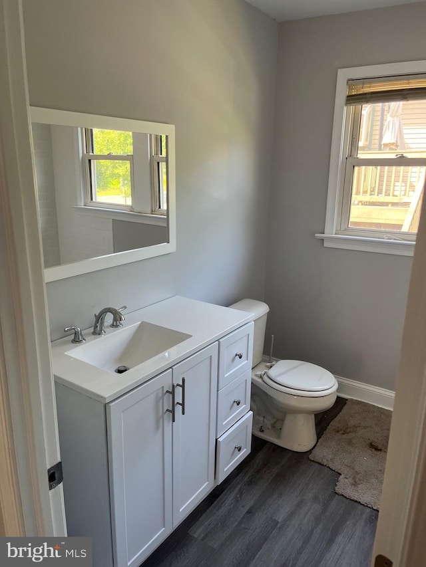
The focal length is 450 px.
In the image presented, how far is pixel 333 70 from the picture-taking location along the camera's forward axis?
2.79m

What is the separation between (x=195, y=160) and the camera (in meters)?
2.44

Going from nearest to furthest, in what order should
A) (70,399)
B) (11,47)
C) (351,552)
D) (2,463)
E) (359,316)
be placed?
1. (11,47)
2. (2,463)
3. (70,399)
4. (351,552)
5. (359,316)

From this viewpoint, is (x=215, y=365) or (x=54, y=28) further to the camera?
(x=215, y=365)

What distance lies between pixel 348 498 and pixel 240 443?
1.94 feet

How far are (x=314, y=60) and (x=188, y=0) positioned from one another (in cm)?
101

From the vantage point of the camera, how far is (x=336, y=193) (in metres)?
2.94

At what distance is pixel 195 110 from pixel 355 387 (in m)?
2.09

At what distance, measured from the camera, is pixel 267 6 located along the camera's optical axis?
264 cm

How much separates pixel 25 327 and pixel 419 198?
8.19 ft

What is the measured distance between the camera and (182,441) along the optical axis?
189cm

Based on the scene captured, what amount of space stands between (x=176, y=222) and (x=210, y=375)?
85 centimetres

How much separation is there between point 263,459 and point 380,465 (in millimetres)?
635

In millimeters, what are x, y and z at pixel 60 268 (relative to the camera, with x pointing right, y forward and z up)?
(-615, 1823, 62)

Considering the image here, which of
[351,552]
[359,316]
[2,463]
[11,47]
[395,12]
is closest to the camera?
[11,47]

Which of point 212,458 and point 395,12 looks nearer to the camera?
point 212,458

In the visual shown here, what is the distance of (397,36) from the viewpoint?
8.39ft

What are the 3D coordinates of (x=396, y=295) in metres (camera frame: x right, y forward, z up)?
(1.16, 2.86, -0.08)

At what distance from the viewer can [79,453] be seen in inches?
63.6

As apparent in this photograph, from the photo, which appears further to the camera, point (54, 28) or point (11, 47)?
point (54, 28)

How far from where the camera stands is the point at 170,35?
6.98ft

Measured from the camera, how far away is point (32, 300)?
874mm

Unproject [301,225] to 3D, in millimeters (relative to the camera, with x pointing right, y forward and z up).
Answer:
(613, 3109, 404)
